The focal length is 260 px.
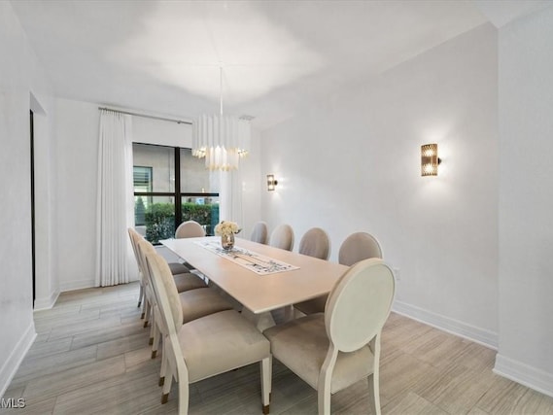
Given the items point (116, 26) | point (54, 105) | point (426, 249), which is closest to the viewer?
point (116, 26)

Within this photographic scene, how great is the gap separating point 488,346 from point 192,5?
3.63m

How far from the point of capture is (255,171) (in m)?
5.42

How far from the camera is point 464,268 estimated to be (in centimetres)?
249

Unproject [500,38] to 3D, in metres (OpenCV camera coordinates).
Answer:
(1.60, -1.22, 1.95)

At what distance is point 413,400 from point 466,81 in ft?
8.54

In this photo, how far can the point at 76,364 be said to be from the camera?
79.4 inches

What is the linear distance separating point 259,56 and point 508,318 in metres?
3.05

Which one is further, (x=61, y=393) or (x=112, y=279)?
(x=112, y=279)

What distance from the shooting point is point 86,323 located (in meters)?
2.71

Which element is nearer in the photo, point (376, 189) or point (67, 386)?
point (67, 386)

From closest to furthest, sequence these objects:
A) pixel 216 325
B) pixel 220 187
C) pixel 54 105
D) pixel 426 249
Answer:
pixel 216 325 < pixel 426 249 < pixel 54 105 < pixel 220 187

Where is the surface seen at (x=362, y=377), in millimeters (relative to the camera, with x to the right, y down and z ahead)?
(461, 912, 1437)

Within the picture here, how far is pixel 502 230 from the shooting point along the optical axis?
1.96 metres

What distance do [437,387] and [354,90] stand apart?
3149 mm

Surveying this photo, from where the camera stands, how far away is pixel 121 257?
399 centimetres

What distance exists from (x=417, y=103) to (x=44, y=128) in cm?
420

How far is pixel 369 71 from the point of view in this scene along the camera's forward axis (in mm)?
3063

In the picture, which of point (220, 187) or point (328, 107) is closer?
point (328, 107)

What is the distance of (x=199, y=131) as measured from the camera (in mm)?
2713

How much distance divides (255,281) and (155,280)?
62cm

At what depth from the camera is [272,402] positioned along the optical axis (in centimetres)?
166

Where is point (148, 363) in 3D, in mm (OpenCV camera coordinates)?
(-1005, 1219, 2038)
